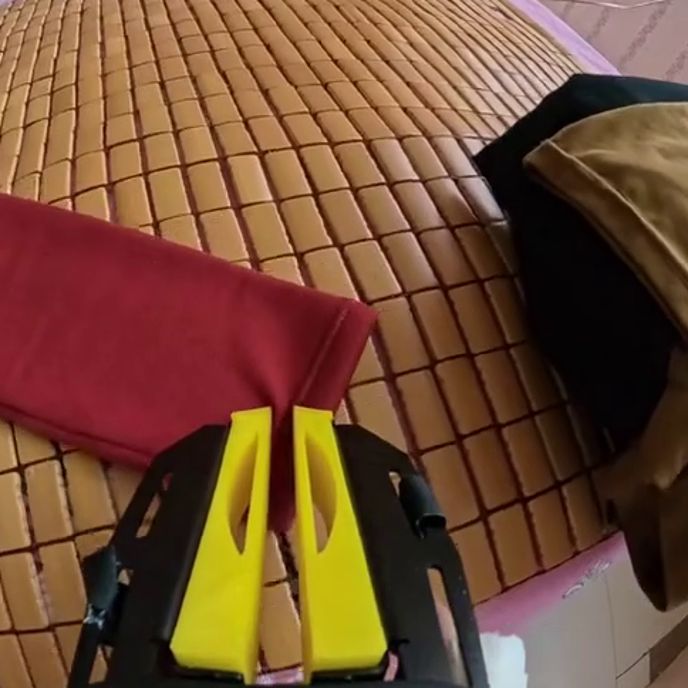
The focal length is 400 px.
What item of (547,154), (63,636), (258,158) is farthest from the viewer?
(258,158)

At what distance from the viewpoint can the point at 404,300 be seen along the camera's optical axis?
0.762ft

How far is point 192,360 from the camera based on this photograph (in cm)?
18.1

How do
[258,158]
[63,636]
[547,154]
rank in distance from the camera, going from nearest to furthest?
[63,636] → [547,154] → [258,158]

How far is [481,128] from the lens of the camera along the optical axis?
1.053ft

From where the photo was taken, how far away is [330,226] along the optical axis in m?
0.246

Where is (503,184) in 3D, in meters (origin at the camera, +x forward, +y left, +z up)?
(0.237, -0.102, 0.102)

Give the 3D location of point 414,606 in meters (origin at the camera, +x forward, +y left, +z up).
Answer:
(0.060, -0.014, -0.045)

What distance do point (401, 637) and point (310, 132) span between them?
30.3 centimetres

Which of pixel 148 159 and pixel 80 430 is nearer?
pixel 80 430

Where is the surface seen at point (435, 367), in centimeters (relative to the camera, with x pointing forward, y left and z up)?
(22.0, -5.1, -1.2)

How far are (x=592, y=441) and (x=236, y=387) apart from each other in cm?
21.3

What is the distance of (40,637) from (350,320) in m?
0.229

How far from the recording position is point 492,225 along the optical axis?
0.270m

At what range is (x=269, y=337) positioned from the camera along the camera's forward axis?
18.9cm

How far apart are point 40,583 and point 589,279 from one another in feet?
1.032

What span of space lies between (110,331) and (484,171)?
0.263m

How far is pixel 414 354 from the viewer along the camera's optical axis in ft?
0.724

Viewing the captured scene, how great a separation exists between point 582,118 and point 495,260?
0.346 ft

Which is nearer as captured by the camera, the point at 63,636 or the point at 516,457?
the point at 63,636

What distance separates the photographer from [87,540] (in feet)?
0.496

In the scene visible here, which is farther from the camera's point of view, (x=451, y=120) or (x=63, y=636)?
(x=451, y=120)

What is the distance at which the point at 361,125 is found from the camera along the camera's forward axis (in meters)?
0.290
